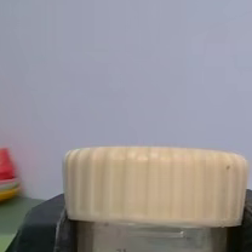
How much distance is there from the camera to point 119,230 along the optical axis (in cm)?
7.9

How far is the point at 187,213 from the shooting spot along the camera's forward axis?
7.4 cm

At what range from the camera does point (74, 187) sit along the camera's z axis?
0.268ft

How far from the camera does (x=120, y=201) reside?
7.6 centimetres

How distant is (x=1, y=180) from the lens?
28.95 inches

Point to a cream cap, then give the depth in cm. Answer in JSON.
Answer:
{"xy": [155, 188], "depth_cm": 7.4}

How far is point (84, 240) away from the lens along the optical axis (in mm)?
84

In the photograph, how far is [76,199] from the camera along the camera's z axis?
0.081m
